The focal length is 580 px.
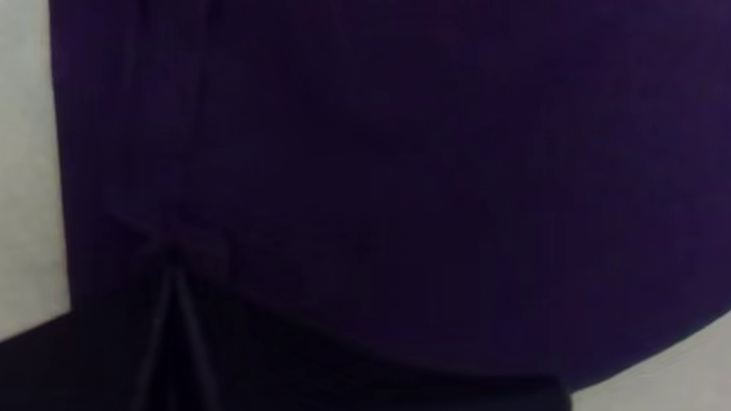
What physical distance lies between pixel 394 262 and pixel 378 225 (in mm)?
11

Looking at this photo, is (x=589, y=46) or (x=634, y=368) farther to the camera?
(x=634, y=368)

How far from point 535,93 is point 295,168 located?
2.86 inches

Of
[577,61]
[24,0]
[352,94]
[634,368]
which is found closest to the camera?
[24,0]

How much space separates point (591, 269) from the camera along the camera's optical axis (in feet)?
0.57

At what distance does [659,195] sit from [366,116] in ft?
0.37

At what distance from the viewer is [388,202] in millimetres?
143

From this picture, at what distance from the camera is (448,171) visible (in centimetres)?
14.8

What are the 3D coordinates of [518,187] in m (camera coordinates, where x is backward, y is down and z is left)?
(-0.158, -0.004, -0.043)

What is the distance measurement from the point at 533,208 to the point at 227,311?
10.5 cm

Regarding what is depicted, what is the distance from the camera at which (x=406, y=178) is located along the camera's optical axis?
0.14 meters

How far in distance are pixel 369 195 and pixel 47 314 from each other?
81 mm

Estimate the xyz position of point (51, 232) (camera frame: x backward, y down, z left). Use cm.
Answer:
(-11.4, 0.7, 6.9)

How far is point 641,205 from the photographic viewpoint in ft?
0.58

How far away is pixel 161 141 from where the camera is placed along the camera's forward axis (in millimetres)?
118

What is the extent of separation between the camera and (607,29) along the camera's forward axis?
16.5 centimetres

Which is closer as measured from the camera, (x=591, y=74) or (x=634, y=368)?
(x=591, y=74)

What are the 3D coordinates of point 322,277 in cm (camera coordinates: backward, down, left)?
(-13.8, 1.7, 1.0)

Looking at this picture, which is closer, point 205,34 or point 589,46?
point 205,34

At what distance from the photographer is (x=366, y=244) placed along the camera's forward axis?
14.2cm

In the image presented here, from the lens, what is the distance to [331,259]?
139 millimetres

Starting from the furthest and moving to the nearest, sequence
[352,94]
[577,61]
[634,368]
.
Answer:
[634,368] → [577,61] → [352,94]

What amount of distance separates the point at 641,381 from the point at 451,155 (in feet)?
0.42
